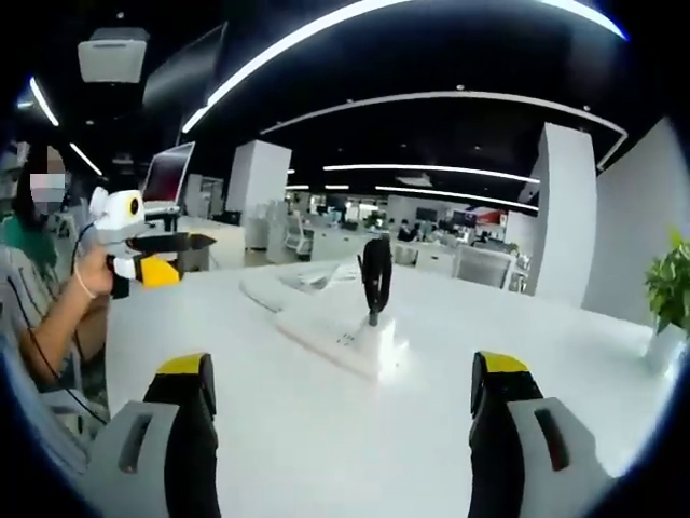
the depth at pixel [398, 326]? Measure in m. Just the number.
0.43
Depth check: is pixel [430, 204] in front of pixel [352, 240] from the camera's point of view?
no
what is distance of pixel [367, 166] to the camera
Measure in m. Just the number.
4.76
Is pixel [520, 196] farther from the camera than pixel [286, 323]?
yes
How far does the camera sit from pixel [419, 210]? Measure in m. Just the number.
4.77
